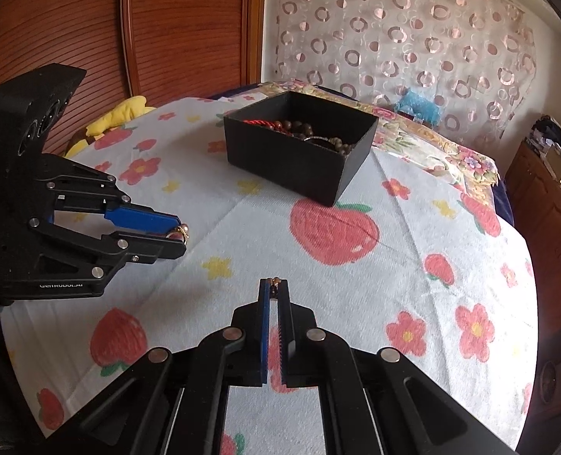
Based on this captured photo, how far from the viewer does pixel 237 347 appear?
0.248ft

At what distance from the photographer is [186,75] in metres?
0.87

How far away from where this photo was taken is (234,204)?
0.21 meters

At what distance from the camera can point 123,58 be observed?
58.1 centimetres

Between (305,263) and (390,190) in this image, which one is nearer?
(305,263)

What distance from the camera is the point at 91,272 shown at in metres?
0.09

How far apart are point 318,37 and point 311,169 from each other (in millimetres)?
2120

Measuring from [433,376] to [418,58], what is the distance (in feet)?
6.86

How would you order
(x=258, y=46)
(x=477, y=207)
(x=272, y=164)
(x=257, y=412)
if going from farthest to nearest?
1. (x=258, y=46)
2. (x=477, y=207)
3. (x=272, y=164)
4. (x=257, y=412)

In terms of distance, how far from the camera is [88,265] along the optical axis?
95mm

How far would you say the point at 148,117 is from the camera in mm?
361

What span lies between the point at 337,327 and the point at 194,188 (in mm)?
181

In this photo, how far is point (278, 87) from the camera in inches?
47.20

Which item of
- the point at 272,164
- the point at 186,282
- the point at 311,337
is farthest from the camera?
the point at 272,164

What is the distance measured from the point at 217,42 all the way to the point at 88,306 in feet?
4.13

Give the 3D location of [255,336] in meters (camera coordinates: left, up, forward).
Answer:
(0.009, -0.041, 0.082)

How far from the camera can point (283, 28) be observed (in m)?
1.61

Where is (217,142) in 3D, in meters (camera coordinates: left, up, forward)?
(0.081, 0.111, 0.288)

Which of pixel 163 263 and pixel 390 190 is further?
pixel 390 190

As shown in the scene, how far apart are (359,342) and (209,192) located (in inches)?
7.26

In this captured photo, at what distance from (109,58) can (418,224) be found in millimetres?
1035

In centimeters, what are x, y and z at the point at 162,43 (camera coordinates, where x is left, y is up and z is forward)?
(47.4, 75.5, 65.9)

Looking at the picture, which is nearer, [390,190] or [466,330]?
[466,330]
